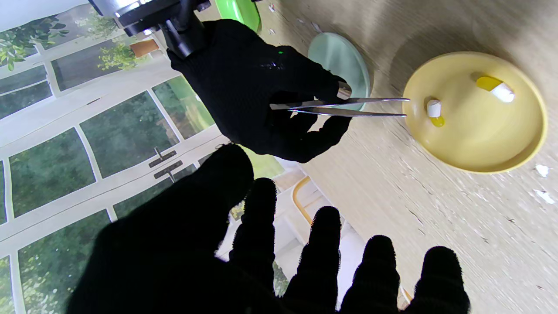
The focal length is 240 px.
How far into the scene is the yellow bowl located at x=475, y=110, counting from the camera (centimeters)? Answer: 17.3cm.
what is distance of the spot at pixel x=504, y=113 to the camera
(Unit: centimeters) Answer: 15.8cm.
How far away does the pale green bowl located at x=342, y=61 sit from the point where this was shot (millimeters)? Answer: 248mm.
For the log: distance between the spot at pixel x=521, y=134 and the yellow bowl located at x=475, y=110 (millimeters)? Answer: 31mm.
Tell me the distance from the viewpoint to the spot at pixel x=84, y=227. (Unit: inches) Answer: 23.5in.
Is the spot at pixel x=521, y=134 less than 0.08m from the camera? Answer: Nope.
